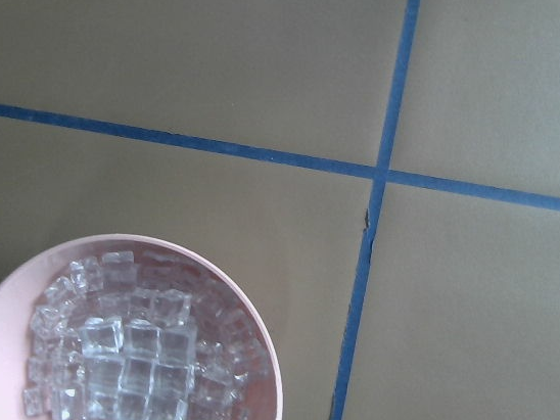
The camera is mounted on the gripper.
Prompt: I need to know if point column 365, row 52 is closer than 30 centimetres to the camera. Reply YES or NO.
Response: NO.

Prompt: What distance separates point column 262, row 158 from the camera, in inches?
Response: 15.0 inches.

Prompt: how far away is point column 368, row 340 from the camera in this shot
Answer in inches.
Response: 15.2 inches.

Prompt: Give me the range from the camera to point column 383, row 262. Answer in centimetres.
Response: 38.4 centimetres.

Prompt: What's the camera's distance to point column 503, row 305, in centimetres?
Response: 38.4 centimetres.

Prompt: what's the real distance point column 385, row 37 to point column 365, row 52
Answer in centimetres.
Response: 2.0 centimetres.

